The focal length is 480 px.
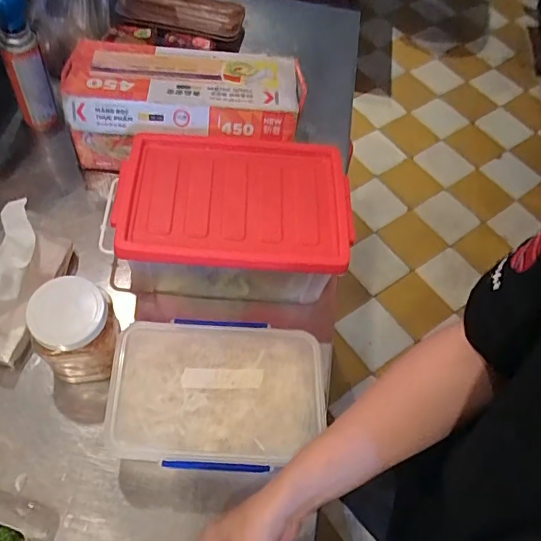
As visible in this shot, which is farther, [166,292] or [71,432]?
[166,292]

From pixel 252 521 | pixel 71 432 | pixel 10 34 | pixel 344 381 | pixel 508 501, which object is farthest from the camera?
pixel 344 381

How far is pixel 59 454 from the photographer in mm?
585

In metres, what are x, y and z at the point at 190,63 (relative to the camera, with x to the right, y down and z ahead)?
(-0.129, -0.332, 0.756)

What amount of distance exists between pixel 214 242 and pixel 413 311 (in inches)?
56.24

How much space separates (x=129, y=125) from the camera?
2.308 ft

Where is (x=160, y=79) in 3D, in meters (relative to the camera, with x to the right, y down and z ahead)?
(-0.175, -0.302, 0.739)

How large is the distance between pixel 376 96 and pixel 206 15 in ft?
5.616

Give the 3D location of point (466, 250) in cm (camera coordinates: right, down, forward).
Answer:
(85.2, -8.7, 219.5)

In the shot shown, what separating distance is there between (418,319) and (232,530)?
1.545 meters

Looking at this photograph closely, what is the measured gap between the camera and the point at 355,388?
1.681 metres

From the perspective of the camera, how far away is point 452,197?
7.413 ft

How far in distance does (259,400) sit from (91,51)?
596mm

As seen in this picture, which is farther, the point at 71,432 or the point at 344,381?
the point at 344,381

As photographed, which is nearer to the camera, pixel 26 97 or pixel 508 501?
pixel 508 501

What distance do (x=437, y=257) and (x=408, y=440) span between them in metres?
1.727

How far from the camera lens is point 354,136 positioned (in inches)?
95.82

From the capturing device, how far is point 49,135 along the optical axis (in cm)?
86.7

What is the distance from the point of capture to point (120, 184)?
65.8cm

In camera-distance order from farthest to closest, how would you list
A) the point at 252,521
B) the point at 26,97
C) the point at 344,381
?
1. the point at 344,381
2. the point at 26,97
3. the point at 252,521

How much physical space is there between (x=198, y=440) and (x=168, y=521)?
4.53 inches

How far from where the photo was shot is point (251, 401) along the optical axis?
22.50 inches

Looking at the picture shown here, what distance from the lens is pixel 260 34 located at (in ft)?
3.959
